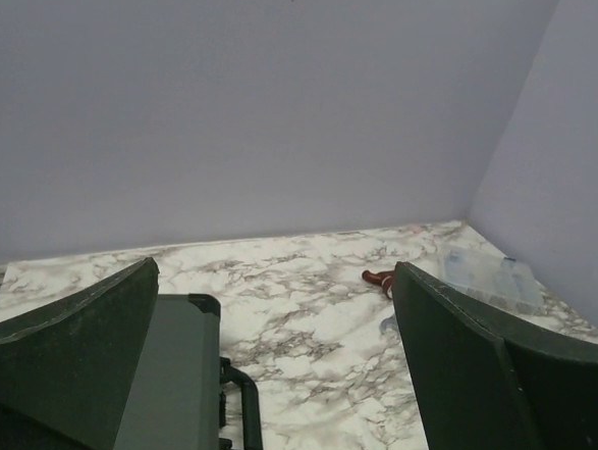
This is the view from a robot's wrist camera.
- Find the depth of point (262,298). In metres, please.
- roughly 0.758 m
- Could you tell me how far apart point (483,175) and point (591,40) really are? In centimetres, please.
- roughly 37.8 cm
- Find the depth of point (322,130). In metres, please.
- roughly 0.829 m
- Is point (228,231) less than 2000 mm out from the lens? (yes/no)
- yes
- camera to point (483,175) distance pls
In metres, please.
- roughly 1.093 m
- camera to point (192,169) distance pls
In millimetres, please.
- roughly 777 mm
